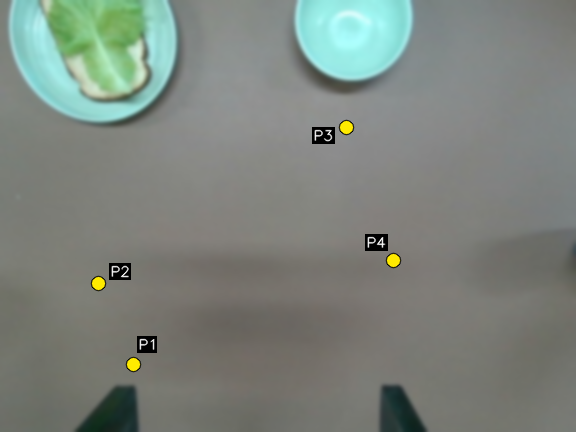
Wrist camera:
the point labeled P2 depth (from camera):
58.0 cm
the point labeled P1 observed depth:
59.6 cm
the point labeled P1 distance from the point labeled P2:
12.9 cm
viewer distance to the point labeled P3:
56.1 cm
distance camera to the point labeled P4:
58.5 cm
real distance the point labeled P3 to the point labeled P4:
19.4 cm
